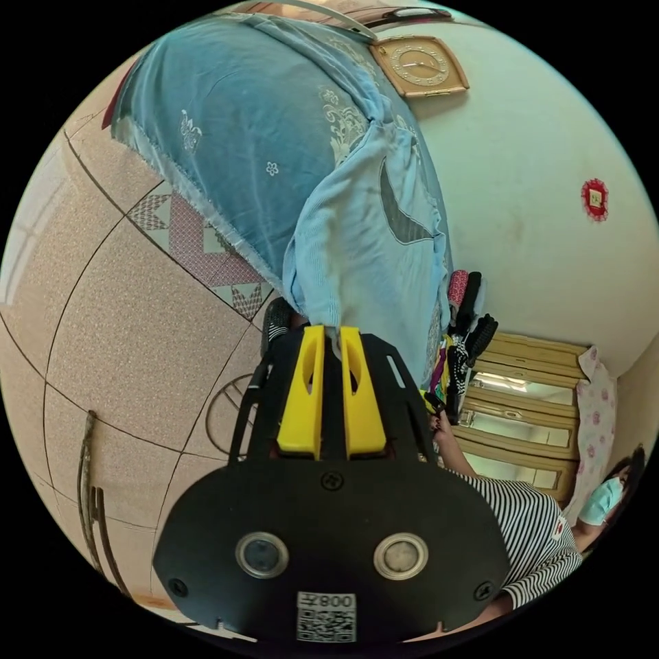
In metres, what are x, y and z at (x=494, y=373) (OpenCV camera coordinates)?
(1.749, 0.402, 1.600)

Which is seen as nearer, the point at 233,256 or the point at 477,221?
the point at 233,256

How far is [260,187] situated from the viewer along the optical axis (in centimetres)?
29.2

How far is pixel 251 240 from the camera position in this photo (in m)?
0.462

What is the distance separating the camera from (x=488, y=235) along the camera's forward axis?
3.388 ft

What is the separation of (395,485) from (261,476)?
41 mm

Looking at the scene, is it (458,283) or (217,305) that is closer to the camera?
(217,305)

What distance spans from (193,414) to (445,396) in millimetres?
1402

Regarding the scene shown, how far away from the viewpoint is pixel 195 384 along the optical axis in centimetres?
69.7

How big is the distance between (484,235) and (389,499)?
1716 millimetres

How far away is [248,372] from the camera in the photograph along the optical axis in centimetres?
88.1

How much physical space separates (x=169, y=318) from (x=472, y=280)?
75.53 inches

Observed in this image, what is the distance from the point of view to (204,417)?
2.420 feet

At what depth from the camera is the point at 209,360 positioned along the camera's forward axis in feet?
2.396

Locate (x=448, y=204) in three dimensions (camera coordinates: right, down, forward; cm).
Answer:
(82.4, -92.3, 102.1)

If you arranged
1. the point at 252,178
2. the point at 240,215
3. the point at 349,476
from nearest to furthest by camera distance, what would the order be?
1. the point at 349,476
2. the point at 252,178
3. the point at 240,215

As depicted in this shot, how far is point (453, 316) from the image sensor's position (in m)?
1.292

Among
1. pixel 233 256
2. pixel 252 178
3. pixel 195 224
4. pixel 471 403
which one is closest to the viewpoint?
pixel 252 178

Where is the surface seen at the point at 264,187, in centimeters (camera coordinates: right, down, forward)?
(-12.9, -28.3, 29.1)

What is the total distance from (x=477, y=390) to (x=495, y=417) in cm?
36.1

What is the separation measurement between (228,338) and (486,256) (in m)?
1.889

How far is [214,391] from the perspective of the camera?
766 millimetres
